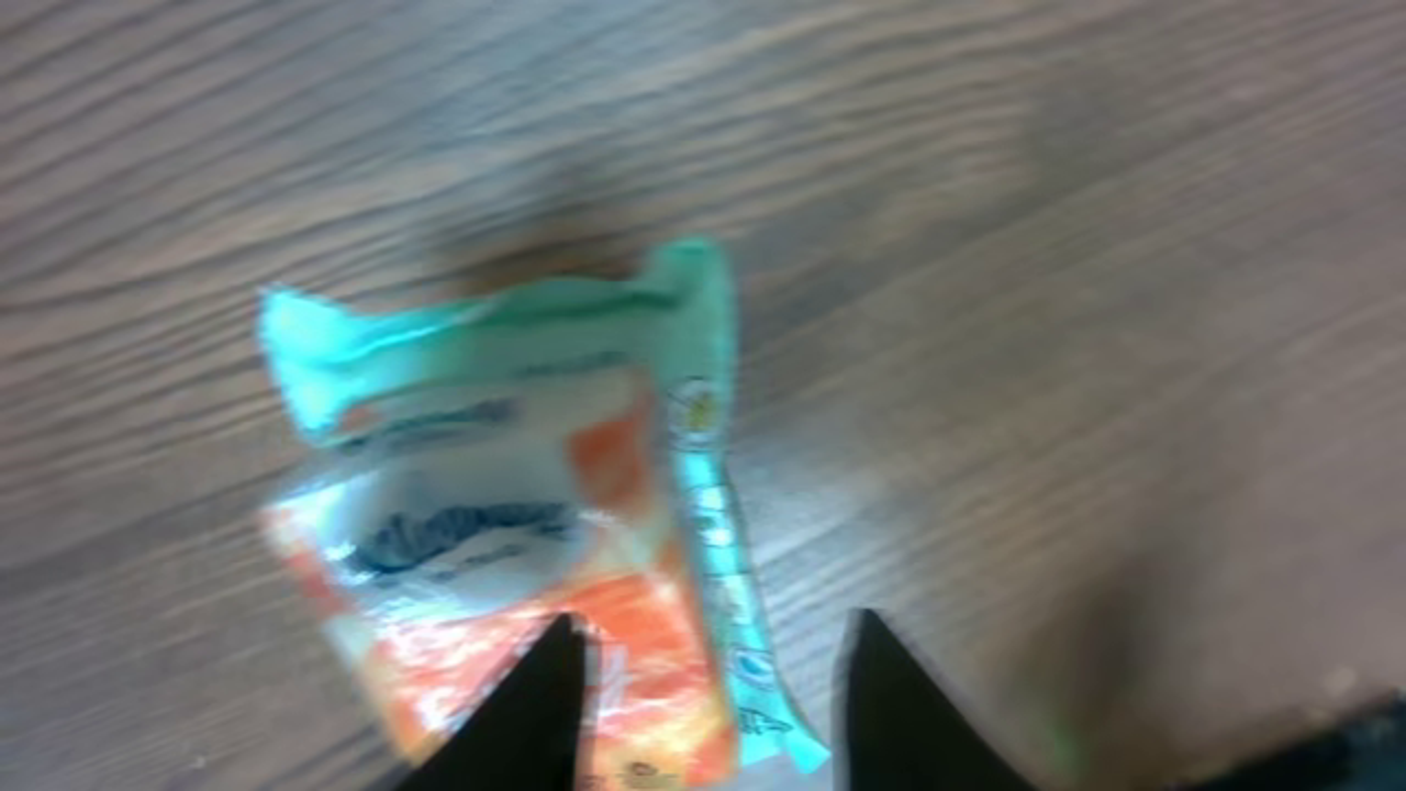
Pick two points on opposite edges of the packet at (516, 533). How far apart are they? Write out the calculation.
True size: about 7.0 cm
Endpoints: (284, 561), (732, 508)
Size in the image = sqrt((732 - 284)^2 + (561 - 508)^2) = 451 px
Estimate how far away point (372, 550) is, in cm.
9.6
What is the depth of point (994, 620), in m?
0.288
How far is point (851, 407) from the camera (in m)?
0.249
